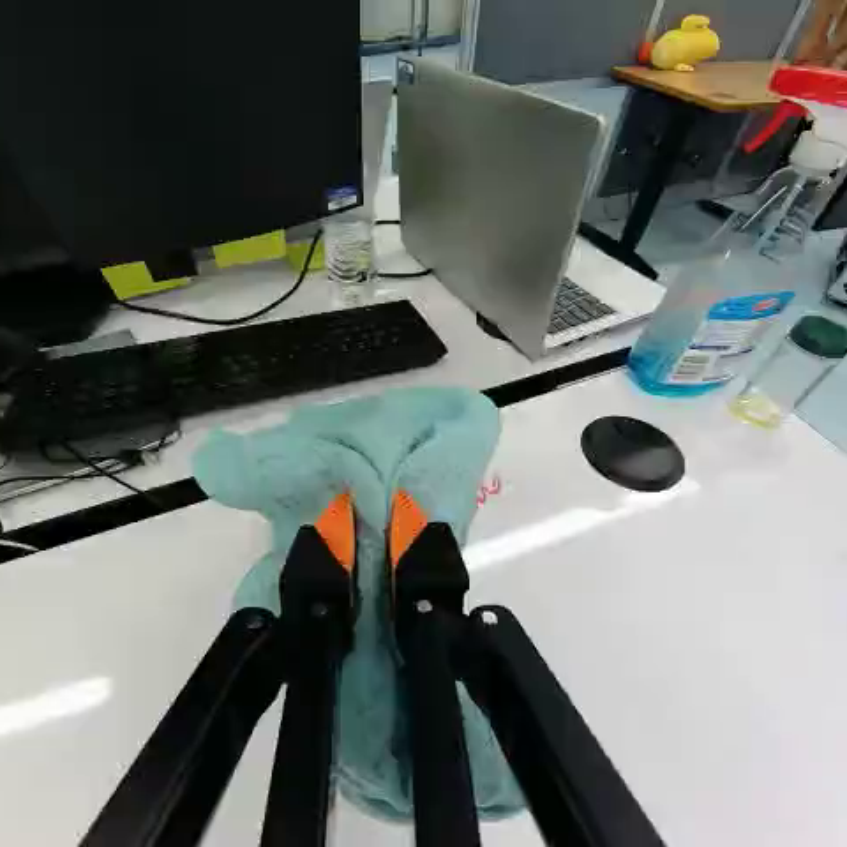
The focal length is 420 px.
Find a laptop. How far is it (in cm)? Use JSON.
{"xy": [498, 177], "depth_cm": 40.6}
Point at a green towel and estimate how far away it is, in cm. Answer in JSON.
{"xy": [401, 443], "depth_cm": 17.8}
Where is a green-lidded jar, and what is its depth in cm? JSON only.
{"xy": [796, 371], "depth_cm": 36.8}
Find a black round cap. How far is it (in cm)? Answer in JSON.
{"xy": [634, 452], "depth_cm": 39.6}
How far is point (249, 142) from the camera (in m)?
0.34
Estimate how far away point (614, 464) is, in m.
0.39
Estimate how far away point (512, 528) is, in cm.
35.0
